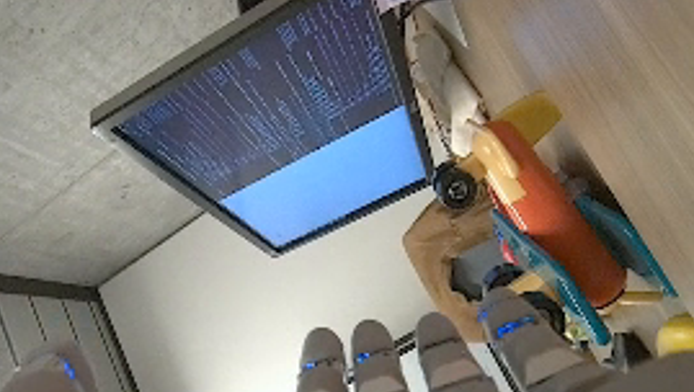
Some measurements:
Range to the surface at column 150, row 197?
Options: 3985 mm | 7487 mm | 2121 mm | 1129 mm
2121 mm
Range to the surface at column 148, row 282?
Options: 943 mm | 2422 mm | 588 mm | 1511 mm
2422 mm
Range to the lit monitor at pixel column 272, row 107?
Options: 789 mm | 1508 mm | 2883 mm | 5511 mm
789 mm
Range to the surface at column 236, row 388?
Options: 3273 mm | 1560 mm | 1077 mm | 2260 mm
2260 mm
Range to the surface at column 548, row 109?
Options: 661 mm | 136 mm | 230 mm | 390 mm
661 mm
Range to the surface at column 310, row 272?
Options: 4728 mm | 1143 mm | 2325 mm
2325 mm
